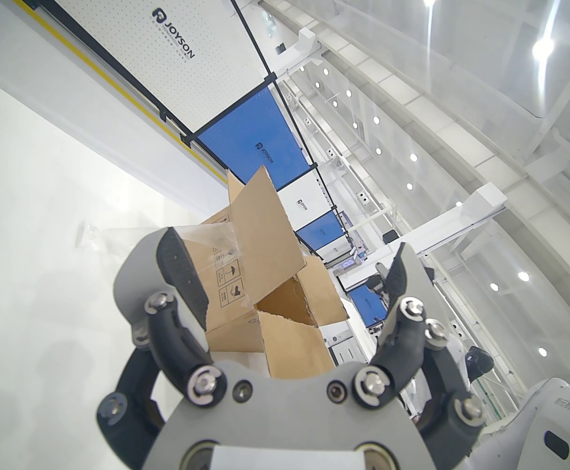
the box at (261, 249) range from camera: 0.37 meters.
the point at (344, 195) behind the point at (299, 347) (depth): 9.15 meters.
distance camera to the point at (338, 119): 10.42 meters.
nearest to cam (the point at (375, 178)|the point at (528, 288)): The point at (528, 288).
